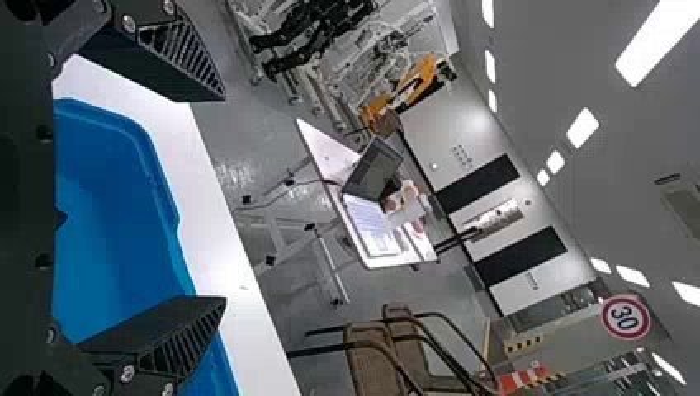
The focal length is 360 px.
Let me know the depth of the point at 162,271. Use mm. 333mm.
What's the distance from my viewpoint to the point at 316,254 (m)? 2.425m.
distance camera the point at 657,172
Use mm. 3637mm.
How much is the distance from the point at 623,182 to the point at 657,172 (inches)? 35.2in.
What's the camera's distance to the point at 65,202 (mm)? 346mm.
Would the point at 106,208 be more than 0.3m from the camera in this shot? Yes.
